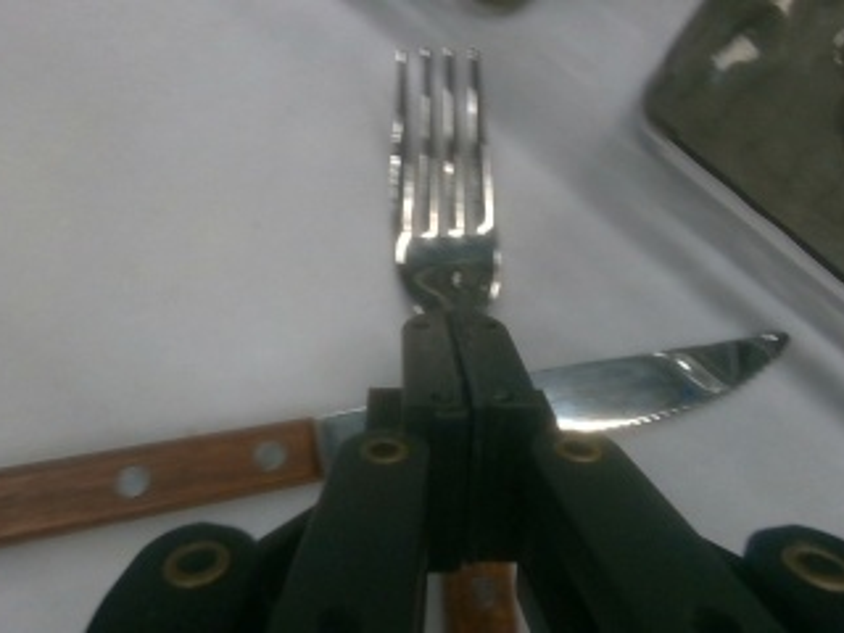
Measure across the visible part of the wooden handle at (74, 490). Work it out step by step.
Physical size: about 1.3 cm
Opposite edges: (68, 460), (81, 525)
Size in pixels = sqrt((81 - 68)^2 + (525 - 460)^2) = 66 px
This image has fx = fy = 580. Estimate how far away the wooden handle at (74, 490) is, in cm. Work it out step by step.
Distance from the camera = focal length * physical size / size in pixels = 580 * 1.3 / 66 = 11.4 cm
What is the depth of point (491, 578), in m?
0.089
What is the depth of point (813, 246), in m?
0.131
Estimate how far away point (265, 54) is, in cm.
15.0
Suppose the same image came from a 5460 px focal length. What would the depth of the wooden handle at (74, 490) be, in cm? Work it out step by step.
Distance from the camera = focal length * physical size / size in pixels = 5460 * 1.3 / 66 = 107.5 cm
